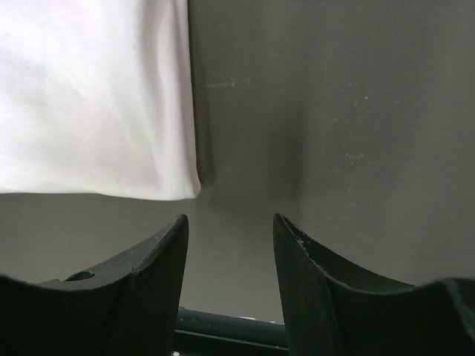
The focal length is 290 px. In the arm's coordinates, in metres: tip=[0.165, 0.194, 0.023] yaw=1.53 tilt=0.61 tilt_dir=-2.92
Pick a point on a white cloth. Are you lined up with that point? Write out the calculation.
White cloth: at (96, 101)
Going straight down, the gripper lands at: (235, 208)
Offset right in the picture ≈ -0.072 m
Offset up in the picture ≈ 0.057 m
Picture right, in the arm's axes = (cos(yaw), sin(yaw)) = (cos(1.53), sin(1.53)) = (0.041, 0.999)
Picture up, in the arm's axes = (-sin(yaw), cos(yaw)) = (-0.999, 0.041)
Move = offset right × picture right + offset up × picture up = -0.072 × (0.041, 0.999) + 0.057 × (-0.999, 0.041) = (-0.060, -0.070) m
Target = tip + move = (0.165, 0.194) + (-0.060, -0.070) = (0.105, 0.124) m
Length of the move = √((-0.060)² + (-0.070)²) = 0.092 m
Lined up (within 0.02 m)? 0.092 ≥ 0.02, so no
